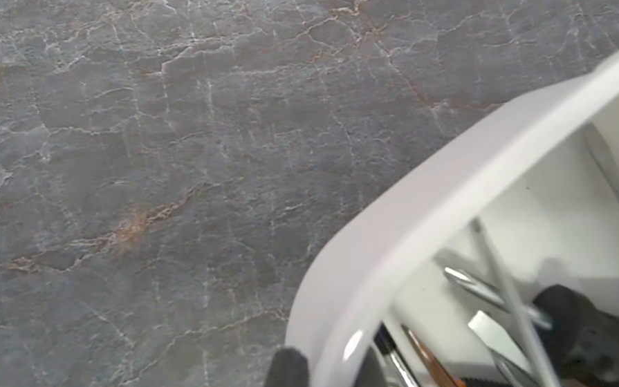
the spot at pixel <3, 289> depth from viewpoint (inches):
8.1
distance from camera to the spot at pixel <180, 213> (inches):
8.6
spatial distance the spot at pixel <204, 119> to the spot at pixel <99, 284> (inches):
3.2
